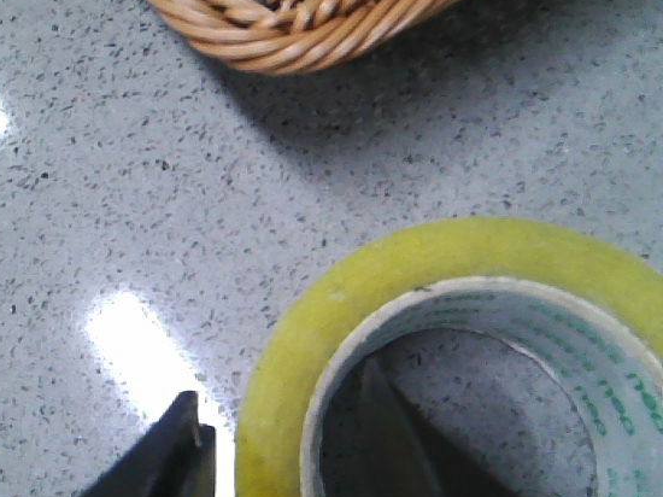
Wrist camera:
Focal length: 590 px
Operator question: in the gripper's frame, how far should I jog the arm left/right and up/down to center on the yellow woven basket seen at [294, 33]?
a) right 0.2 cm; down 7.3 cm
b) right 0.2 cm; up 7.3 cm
b
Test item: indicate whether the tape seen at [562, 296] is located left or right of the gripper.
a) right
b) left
a
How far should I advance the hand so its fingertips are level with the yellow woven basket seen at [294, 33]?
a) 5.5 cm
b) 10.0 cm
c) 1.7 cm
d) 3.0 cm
a
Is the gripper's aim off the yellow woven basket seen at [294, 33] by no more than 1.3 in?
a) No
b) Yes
a
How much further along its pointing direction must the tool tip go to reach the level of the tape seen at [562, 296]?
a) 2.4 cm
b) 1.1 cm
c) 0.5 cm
a
